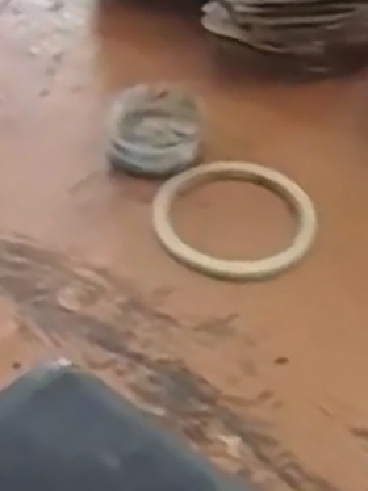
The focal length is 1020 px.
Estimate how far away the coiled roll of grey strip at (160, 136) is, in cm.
66.5
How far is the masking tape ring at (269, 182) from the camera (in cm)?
60.8
